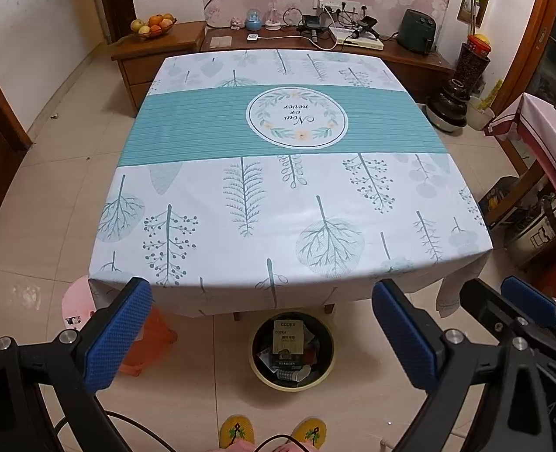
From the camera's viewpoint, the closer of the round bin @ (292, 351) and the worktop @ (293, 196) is the worktop.
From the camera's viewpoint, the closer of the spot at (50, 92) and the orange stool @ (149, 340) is the orange stool @ (149, 340).
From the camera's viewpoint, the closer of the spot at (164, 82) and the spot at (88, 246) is the spot at (164, 82).
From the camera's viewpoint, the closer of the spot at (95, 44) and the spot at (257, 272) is the spot at (257, 272).
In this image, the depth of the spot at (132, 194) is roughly 39.7 cm.
